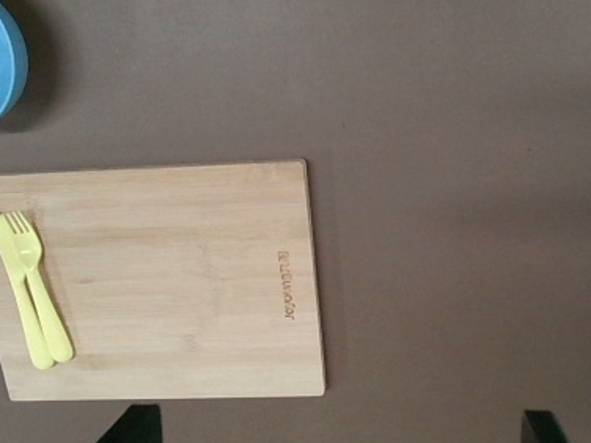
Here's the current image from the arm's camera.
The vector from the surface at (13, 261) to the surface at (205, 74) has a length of 10.2 inches.
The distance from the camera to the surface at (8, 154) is 24.1 inches.
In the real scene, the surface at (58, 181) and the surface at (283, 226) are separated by 8.4 inches, point to point.
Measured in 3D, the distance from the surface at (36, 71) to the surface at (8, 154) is 3.4 inches.
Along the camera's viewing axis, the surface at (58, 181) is 23.5 inches out.
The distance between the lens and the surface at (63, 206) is 23.7 inches.
